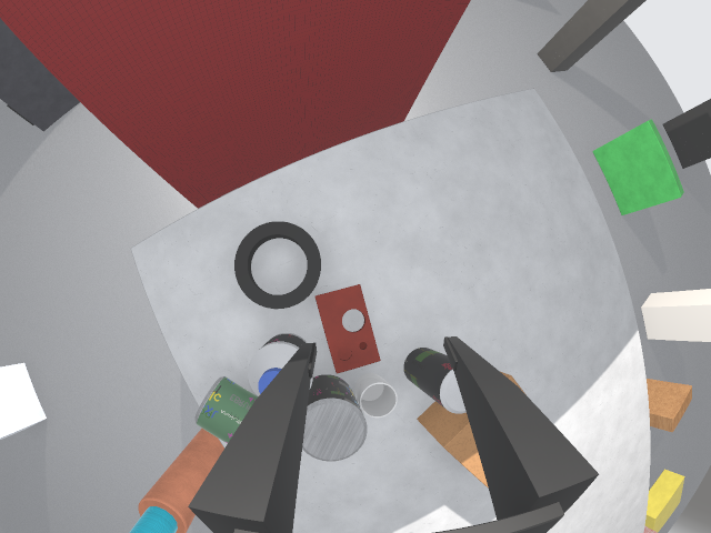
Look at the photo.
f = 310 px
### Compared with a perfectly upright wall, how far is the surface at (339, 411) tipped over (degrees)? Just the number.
90

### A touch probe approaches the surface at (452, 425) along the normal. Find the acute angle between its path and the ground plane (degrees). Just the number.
0

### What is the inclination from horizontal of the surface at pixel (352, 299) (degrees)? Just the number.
0

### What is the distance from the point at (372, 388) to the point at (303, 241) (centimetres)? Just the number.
21

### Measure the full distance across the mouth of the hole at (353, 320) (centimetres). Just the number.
3

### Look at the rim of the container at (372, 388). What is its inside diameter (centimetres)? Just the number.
4

